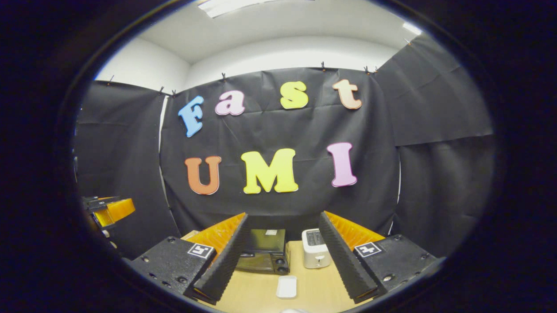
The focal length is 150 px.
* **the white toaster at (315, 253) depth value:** 0.421 m
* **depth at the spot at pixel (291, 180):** 0.878 m
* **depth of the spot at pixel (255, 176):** 0.905 m
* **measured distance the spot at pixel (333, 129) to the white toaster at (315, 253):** 0.806 m
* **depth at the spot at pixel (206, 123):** 0.923 m
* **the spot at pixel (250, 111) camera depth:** 0.934 m
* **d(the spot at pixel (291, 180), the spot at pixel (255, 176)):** 0.233 m
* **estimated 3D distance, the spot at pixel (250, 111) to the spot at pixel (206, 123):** 0.339 m
